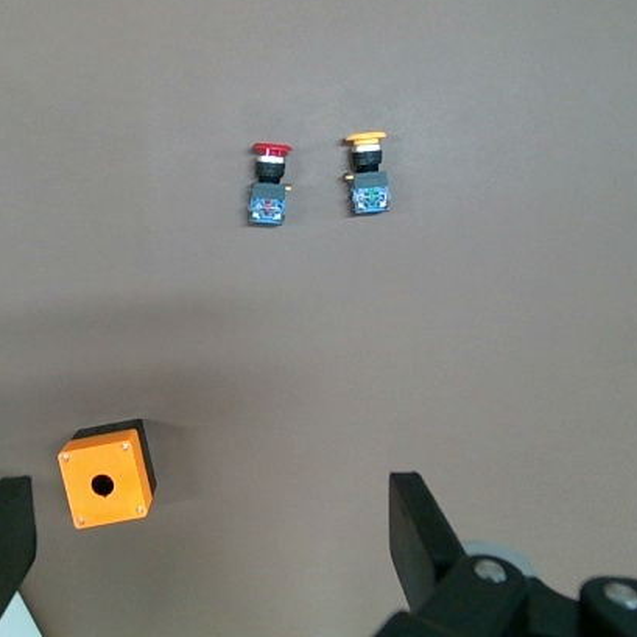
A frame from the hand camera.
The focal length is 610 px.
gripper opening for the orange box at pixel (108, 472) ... 8.1 cm
